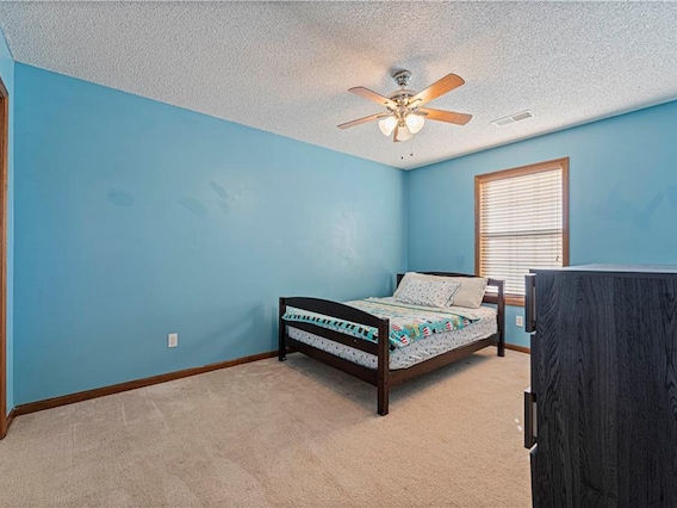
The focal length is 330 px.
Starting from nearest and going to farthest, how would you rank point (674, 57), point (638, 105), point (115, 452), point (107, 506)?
1. point (107, 506)
2. point (115, 452)
3. point (674, 57)
4. point (638, 105)

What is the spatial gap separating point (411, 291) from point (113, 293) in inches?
122

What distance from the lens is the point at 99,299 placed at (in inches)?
104

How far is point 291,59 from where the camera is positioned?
2303 mm

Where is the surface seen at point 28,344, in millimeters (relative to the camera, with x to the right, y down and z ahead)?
(-2219, 643, 2364)

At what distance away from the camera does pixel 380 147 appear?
13.7 feet

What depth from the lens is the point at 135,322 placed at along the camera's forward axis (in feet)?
9.24

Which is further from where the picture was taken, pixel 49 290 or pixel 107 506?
pixel 49 290

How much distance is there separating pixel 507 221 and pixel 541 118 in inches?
49.1

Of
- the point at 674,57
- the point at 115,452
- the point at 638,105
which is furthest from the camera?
the point at 638,105

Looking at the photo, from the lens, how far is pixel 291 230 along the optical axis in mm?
3852

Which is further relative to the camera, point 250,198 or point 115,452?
point 250,198

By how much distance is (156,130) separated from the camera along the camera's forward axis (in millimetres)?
2926

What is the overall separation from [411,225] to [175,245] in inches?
134

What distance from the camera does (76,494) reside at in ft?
5.19

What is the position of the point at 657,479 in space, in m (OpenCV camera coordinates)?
(0.73, 0.52, 0.78)

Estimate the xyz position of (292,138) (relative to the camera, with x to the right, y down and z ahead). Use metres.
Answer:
(-0.53, -1.32, 3.84)

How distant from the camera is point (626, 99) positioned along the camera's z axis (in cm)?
291

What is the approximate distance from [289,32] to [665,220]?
11.3ft

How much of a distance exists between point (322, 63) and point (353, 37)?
13.8 inches

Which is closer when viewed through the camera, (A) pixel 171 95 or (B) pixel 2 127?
(B) pixel 2 127

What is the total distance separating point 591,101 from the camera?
2.94 meters

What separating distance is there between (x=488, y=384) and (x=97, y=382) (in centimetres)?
326
